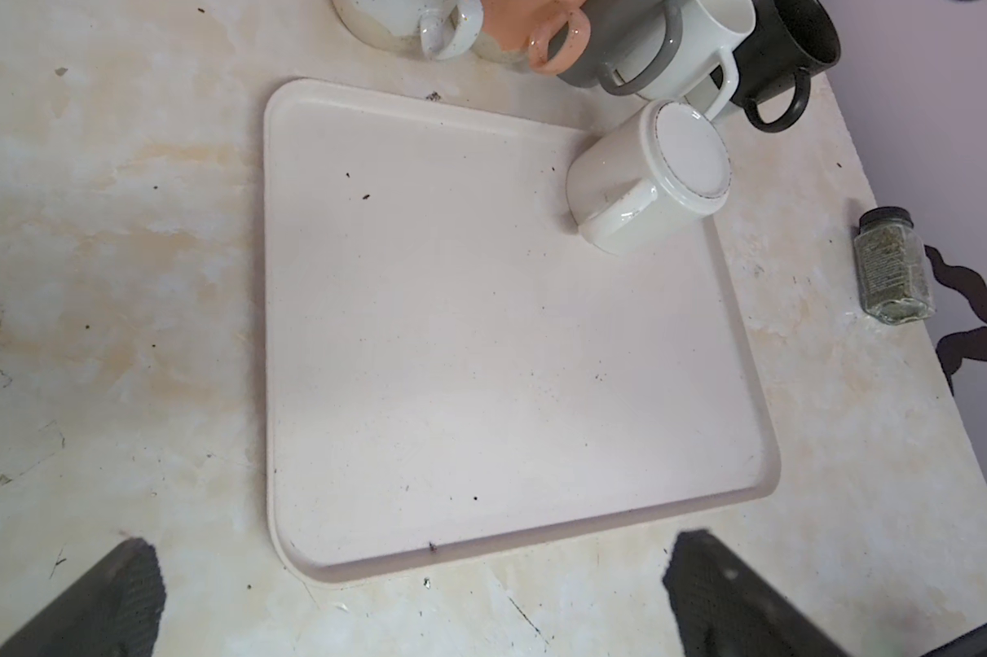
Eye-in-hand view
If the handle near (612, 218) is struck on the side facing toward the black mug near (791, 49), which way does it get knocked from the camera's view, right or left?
Left.
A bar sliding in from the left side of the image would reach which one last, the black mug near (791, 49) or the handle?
The black mug.
